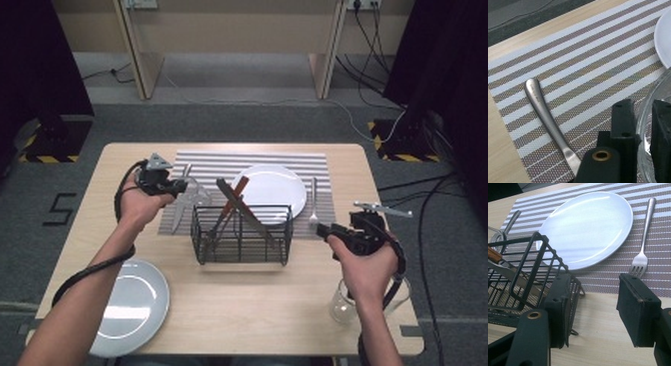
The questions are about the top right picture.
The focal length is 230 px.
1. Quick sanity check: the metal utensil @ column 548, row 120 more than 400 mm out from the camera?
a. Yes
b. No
b
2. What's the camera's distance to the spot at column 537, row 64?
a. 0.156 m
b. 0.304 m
b
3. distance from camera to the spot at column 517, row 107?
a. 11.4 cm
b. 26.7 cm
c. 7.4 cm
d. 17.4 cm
b
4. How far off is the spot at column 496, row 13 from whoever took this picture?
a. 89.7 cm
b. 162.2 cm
b
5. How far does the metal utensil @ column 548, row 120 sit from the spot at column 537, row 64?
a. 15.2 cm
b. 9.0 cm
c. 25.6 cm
b
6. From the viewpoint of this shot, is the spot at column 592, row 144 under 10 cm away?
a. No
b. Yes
a
